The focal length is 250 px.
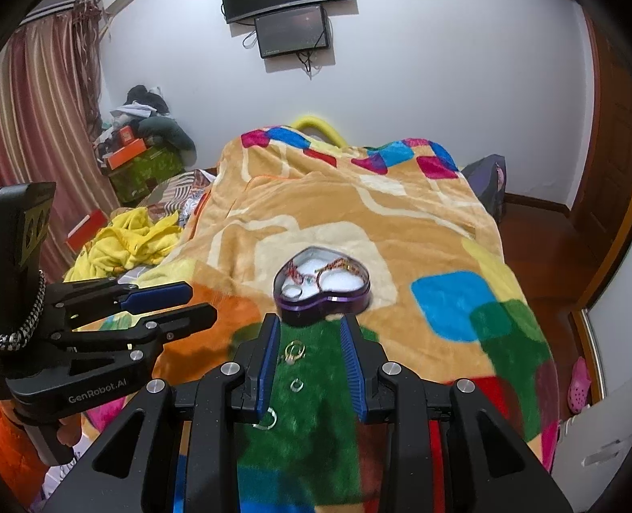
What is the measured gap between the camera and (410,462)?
0.040 meters

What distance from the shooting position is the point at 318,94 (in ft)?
4.034

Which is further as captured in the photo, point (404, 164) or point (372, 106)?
point (372, 106)

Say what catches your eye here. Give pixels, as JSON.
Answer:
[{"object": "silver ring", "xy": [267, 421]}, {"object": "monitor", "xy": [292, 31]}]

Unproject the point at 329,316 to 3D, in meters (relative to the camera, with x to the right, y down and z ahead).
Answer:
(0.014, 0.061, 0.248)

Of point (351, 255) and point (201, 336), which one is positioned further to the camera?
point (351, 255)

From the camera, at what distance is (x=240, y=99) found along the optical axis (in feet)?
4.270

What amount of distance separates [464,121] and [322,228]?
1.395m

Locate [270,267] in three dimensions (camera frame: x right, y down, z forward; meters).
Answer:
(-0.060, 0.015, 0.327)

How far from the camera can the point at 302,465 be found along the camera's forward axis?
0.136 metres

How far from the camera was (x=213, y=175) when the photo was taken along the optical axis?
1008 millimetres

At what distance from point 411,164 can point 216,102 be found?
1.366m

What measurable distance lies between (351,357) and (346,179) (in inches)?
22.10

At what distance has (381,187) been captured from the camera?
2.020ft

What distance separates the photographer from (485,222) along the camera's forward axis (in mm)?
469

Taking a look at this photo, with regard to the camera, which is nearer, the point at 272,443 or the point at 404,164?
the point at 272,443

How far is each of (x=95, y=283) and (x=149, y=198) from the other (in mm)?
1207

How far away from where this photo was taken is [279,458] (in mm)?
141
